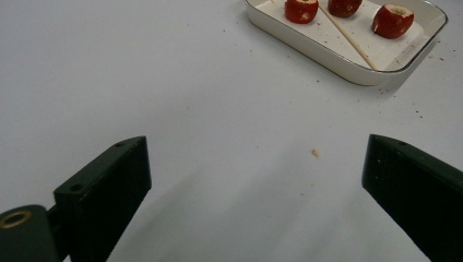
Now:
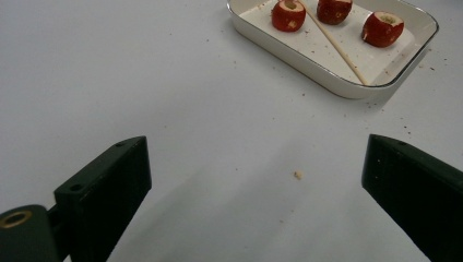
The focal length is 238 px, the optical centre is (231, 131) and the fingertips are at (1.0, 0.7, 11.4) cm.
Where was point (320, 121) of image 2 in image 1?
[334, 105]
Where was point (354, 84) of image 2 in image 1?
[368, 70]
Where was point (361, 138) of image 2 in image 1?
[375, 121]
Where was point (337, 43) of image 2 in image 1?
[348, 34]
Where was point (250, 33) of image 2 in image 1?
[266, 23]
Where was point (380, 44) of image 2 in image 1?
[390, 35]
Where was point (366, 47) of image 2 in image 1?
[376, 38]
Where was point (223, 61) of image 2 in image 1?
[239, 50]
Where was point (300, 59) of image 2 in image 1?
[315, 47]
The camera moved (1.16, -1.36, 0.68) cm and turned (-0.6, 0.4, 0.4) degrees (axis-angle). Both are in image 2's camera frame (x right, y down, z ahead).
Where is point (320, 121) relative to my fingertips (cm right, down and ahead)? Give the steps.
Match in image 1: (334, 105)
Lens distortion: small
With the camera's turn undone = (334, 105) rotated by (0.6, -0.4, -0.4) degrees = (332, 102)
Disparity in y = 102 − 121 = -19 px
Pixels from centre = 102 − 131 = -29 px
Depth = (focal length × move down − pixels from centre × move ahead) ÷ disparity = (238 × (-1.36) − (-29) × 0.68) ÷ (-19) = (-323.68 − (-19.72)) ÷ (-19) = -303.96 ÷ (-19) = 16.0 cm
Right of the camera = (x − centre x) × depth ÷ focal length = (320 − 231) × 16.0 ÷ 238 = 6.0 cm
Down from the camera = (y − centre y) × depth ÷ focal length = (121 − 131) × 16.0 ÷ 238 = -0.7 cm
Offset = (right, down, depth) − fingertips = (6.0, -0.7, 16.0) − (1.0, 0.7, 11.4) = (5.0, -1.4, 4.6) cm
Between the fingers? no
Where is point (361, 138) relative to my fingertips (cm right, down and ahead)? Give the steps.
Match in image 1: (375, 121)
Lens distortion: small
With the camera's turn undone = (375, 121) rotated by (0.6, -0.4, -0.4) degrees = (373, 118)
Disparity in y = 118 − 138 = -20 px
Pixels from centre = 118 − 131 = -13 px
Depth = (focal length × move down − pixels from centre × move ahead) ÷ disparity = (238 × (-1.36) − (-13) × 0.68) ÷ (-20) = (-323.68 − (-8.84)) ÷ (-20) = -314.84 ÷ (-20) = 15.7 cm
Right of the camera = (x − centre x) × depth ÷ focal length = (361 − 231) × 15.7 ÷ 238 = 8.6 cm
Down from the camera = (y − centre y) × depth ÷ focal length = (138 − 131) × 15.7 ÷ 238 = 0.5 cm
Offset = (right, down, depth) − fingertips = (8.6, 0.5, 15.7) − (1.0, 0.7, 11.4) = (7.6, -0.2, 4.3) cm
Between the fingers? no
